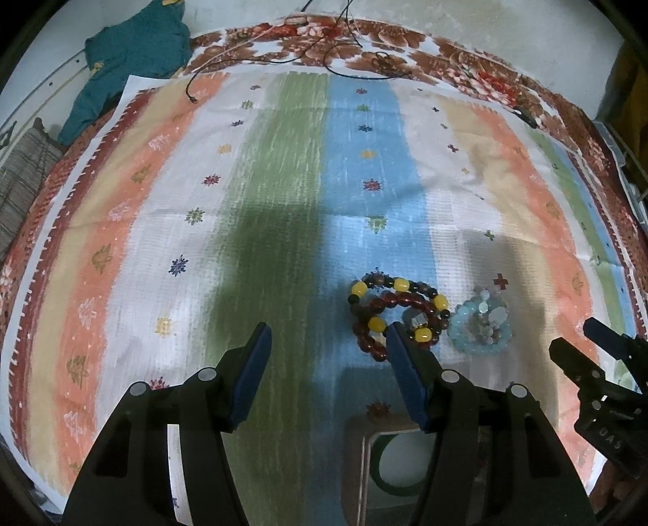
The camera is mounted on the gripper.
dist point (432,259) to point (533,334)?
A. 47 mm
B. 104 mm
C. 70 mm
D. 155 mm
D.
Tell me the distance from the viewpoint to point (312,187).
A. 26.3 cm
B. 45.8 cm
A.
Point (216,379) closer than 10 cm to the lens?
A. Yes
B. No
A.
